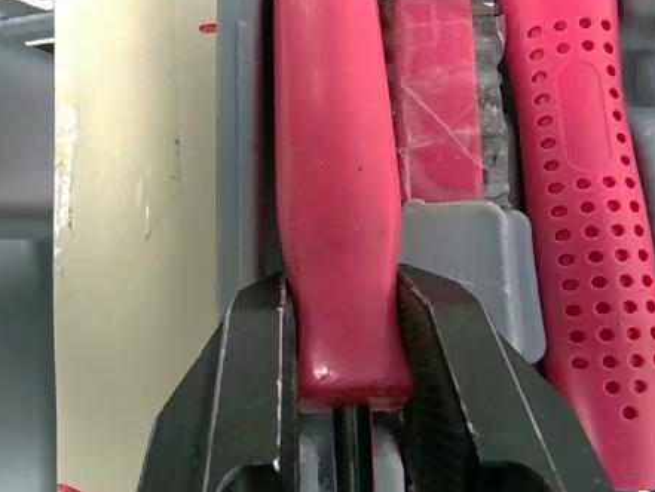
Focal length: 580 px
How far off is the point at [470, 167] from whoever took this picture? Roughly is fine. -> 11 centimeters
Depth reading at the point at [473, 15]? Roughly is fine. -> 12 centimeters
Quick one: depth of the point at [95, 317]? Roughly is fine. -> 12 centimeters
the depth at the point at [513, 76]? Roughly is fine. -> 11 centimeters
